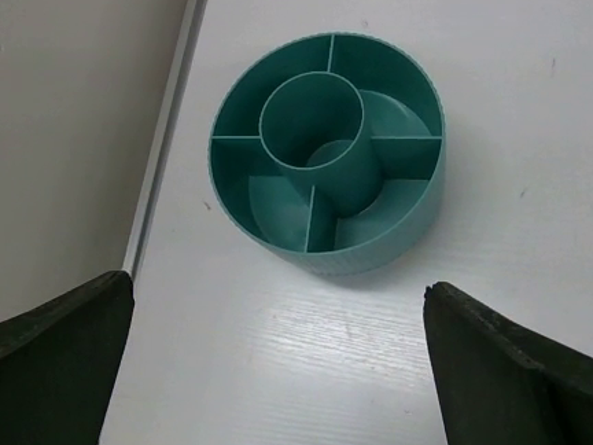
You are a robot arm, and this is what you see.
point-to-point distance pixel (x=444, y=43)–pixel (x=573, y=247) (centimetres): 18.8
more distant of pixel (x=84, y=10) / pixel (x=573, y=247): pixel (x=84, y=10)
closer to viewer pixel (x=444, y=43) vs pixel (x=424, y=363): pixel (x=424, y=363)
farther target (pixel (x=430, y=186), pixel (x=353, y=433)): pixel (x=353, y=433)
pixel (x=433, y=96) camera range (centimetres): 32.5
